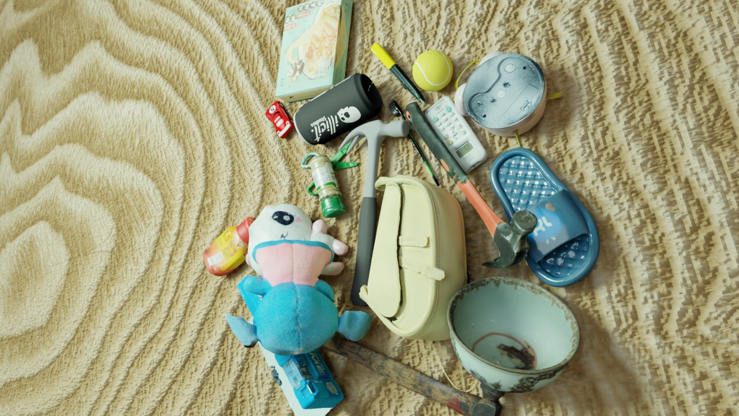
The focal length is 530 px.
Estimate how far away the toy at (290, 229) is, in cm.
91.8
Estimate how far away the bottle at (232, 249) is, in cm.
102.2
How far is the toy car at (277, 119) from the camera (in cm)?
105.0
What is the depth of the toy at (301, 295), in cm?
81.1
